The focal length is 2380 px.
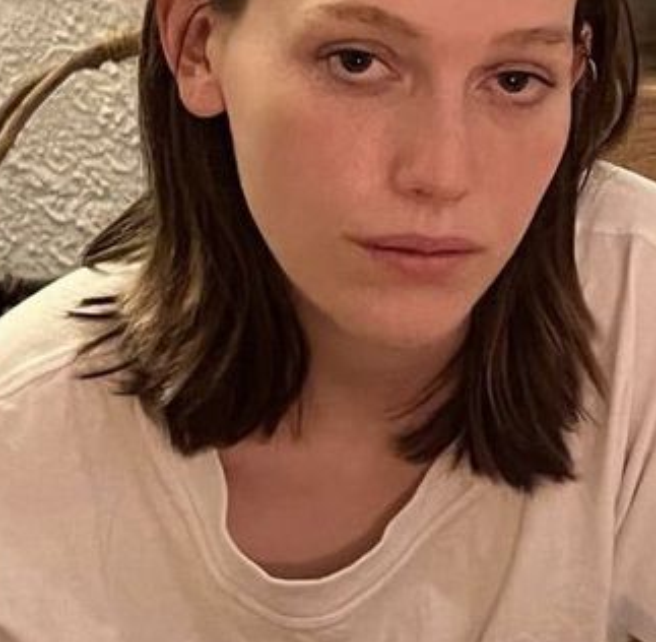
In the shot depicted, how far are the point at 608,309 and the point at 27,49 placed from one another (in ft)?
5.40

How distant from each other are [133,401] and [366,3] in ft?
0.84

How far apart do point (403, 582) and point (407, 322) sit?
0.17 meters

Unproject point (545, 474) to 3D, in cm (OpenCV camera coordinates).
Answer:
(11, 7, 115)

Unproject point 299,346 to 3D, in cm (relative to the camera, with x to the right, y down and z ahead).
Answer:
(-1, 1, 116)

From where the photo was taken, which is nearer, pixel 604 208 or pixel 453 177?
pixel 453 177

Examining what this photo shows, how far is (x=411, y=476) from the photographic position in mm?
1174

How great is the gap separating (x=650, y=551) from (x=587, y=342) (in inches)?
4.4

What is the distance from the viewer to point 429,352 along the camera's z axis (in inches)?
45.7

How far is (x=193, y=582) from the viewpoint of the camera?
1.15 metres

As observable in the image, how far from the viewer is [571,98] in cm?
112

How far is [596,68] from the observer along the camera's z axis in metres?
1.13

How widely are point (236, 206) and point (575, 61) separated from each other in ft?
0.57

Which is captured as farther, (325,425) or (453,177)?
(325,425)

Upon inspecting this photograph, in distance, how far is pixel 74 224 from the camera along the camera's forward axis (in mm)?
2762

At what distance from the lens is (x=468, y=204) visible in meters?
1.01

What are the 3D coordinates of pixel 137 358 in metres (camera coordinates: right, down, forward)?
(-0.09, 0.02, 1.15)

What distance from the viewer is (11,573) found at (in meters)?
1.13

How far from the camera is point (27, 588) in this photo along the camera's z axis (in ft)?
3.72

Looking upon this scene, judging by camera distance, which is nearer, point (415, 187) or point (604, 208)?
point (415, 187)

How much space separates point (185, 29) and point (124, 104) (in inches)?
64.2
